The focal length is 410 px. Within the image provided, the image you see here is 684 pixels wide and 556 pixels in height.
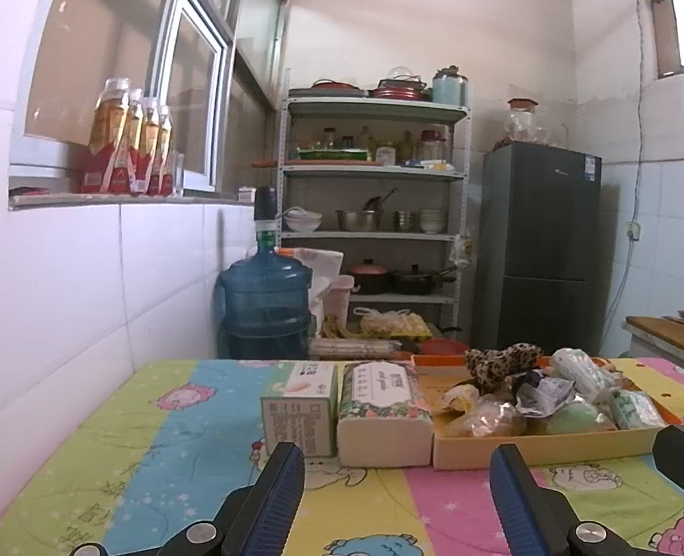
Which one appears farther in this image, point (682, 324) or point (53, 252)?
point (682, 324)

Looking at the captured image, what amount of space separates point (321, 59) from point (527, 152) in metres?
1.37

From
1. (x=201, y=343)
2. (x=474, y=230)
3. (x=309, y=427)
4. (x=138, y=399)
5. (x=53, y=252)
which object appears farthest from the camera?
(x=474, y=230)

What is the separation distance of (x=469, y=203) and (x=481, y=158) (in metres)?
0.31

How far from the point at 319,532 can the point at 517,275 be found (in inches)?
78.94

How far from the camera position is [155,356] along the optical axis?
71.4 centimetres

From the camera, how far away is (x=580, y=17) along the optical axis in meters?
2.20

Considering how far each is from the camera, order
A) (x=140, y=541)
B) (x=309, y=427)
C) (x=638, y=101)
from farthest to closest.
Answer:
(x=638, y=101) → (x=309, y=427) → (x=140, y=541)

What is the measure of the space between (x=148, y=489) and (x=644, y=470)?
48.2 centimetres

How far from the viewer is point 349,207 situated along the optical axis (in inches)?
97.32

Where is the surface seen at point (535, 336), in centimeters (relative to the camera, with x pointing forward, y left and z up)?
(207.8, -105.8, -30.3)

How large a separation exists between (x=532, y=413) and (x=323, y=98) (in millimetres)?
2054

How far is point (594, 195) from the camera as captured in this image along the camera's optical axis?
191.3 cm

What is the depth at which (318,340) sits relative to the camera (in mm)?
1278

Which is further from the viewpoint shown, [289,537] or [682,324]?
[682,324]

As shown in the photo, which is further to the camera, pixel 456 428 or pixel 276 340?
pixel 276 340

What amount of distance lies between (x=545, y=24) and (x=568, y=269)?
183.3 centimetres

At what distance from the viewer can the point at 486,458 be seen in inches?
13.15

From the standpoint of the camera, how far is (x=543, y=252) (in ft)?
6.58

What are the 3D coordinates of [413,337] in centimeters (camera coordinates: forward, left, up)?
(163.9, -28.8, -23.8)

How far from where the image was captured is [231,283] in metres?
1.16

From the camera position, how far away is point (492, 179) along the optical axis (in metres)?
2.22

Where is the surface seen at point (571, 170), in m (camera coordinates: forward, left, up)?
(1.894, -1.172, 0.608)
